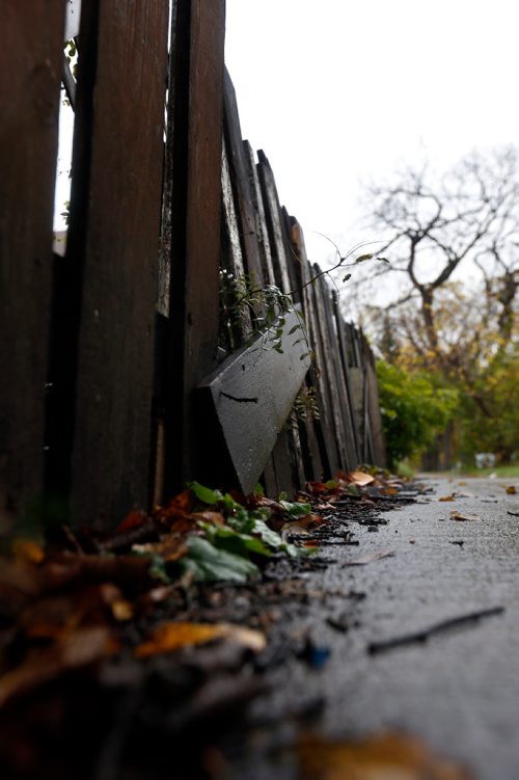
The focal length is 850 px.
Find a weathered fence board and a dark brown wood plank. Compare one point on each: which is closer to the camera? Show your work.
Weathered fence board: pixel (241, 183), depth: about 387.6 cm
Dark brown wood plank: pixel (310, 381), depth: about 487.5 cm
Comparison: 387.6 < 487.5
Answer: weathered fence board
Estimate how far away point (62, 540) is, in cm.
237.1
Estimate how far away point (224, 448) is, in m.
3.07
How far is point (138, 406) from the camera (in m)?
2.70
